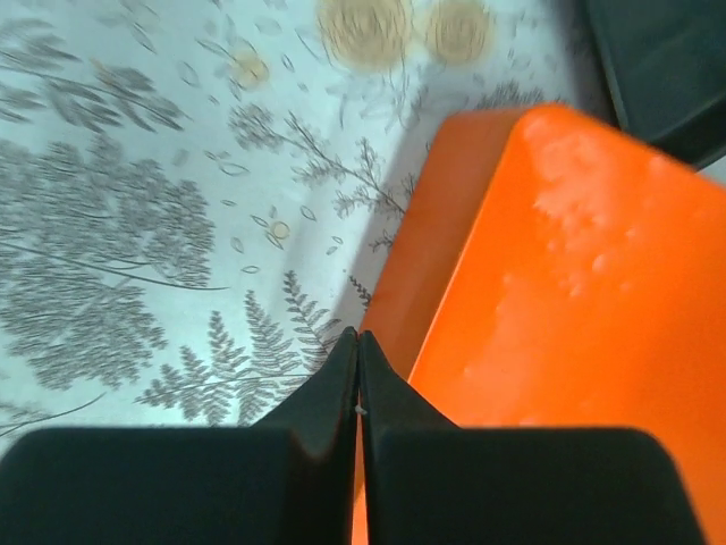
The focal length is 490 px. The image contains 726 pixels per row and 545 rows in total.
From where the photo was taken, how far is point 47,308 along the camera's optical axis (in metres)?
0.200

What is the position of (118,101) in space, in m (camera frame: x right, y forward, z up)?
(-0.094, 0.187, 0.065)

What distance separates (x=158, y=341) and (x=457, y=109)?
168 millimetres

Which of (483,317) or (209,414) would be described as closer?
(483,317)

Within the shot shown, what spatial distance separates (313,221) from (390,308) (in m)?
0.051

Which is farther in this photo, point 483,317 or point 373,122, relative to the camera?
point 373,122

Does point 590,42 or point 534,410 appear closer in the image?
point 534,410

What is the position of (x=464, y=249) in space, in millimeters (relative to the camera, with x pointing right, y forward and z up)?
(35, 166, 8)

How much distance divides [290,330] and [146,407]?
7.3 cm

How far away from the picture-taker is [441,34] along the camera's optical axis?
8.23 inches

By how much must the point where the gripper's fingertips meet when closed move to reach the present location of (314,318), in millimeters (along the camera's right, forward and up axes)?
(-22, 79, -1)

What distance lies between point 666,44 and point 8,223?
0.992 ft

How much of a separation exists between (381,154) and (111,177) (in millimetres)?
111

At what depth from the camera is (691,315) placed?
193 millimetres

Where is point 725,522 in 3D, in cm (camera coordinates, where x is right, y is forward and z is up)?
(17.2, 22.5, -11.8)

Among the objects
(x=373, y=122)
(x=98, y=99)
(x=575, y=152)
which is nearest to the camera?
(x=575, y=152)

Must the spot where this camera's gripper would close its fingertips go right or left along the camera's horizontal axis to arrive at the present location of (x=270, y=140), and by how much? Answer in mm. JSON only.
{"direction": "left", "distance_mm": 38}

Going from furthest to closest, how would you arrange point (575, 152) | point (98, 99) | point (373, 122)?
point (373, 122) > point (98, 99) > point (575, 152)

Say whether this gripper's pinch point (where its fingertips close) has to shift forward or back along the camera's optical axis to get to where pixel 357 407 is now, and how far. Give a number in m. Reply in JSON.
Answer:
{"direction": "back", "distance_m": 0.056}

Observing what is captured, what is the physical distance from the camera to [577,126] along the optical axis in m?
0.164

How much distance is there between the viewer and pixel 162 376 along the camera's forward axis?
0.218 meters

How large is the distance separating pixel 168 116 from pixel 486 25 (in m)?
0.140

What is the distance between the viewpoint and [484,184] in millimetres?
165

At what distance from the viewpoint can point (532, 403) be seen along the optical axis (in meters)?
0.188

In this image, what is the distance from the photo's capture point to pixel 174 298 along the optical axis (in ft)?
0.691

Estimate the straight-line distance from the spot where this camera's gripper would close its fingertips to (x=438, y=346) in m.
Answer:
0.036

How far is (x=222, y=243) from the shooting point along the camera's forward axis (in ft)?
0.688
